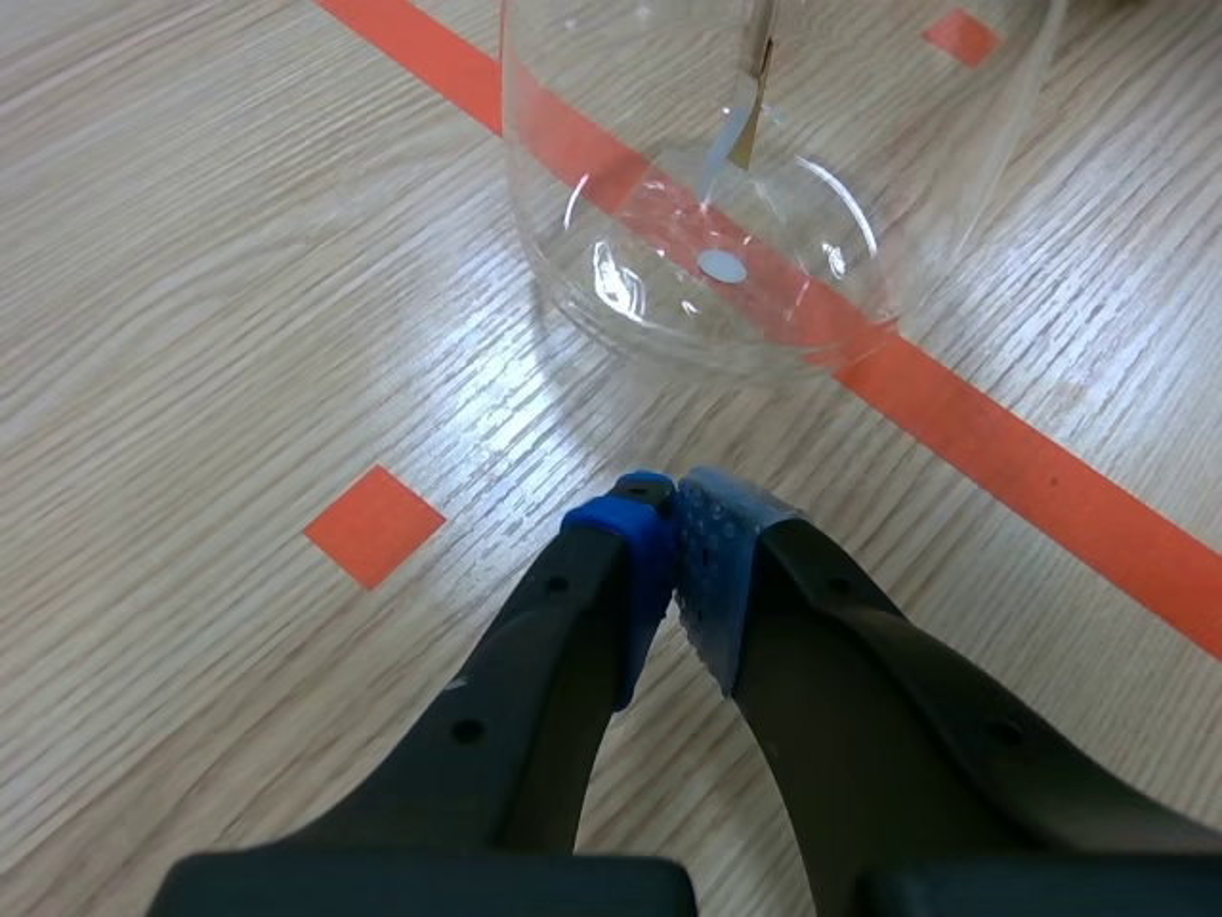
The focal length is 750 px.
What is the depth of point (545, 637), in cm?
7.9
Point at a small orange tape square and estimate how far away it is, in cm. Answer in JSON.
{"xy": [375, 526], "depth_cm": 14.7}
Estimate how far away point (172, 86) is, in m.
0.20
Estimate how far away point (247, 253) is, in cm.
17.8
